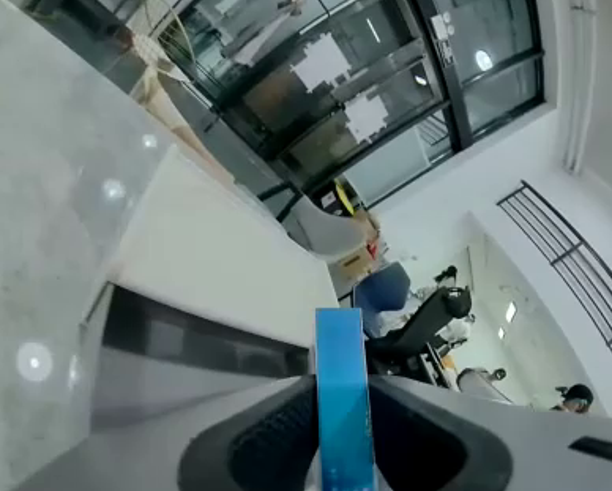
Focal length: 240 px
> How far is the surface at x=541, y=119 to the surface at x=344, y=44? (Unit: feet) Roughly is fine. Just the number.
11
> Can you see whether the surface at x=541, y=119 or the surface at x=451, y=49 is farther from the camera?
surface at x=541, y=119
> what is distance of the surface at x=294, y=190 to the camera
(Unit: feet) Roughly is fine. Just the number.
4
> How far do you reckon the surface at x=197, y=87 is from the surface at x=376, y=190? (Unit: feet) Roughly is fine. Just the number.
9
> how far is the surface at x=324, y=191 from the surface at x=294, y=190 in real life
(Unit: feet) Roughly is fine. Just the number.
8
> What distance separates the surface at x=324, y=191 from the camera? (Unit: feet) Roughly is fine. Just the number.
11
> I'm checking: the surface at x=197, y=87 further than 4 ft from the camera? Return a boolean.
true
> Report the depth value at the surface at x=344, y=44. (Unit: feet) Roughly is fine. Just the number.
7
